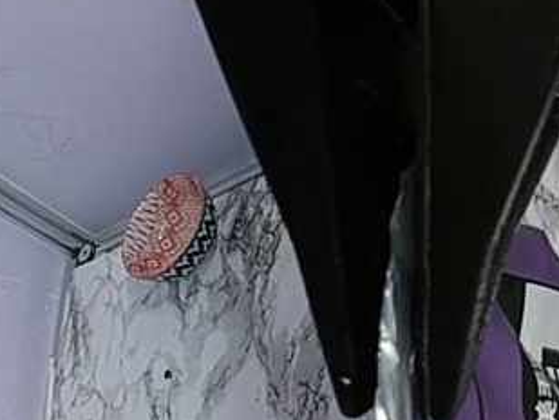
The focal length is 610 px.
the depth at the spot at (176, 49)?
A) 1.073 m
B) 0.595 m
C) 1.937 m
B
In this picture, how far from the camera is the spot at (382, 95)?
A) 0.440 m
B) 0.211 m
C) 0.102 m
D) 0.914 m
C
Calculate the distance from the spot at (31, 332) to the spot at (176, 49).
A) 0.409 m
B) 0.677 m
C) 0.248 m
A
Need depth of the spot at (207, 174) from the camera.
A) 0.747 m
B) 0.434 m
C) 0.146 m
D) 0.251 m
A
